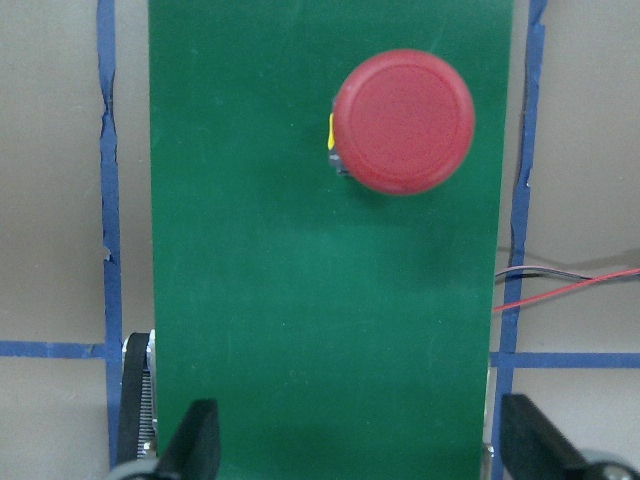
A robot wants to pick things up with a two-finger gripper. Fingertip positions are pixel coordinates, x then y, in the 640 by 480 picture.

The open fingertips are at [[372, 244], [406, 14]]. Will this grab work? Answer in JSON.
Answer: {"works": true}

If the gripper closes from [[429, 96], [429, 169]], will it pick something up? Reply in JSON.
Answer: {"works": false, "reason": "too_narrow"}

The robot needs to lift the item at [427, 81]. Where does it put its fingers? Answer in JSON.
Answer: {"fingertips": [[342, 52], [433, 210]]}

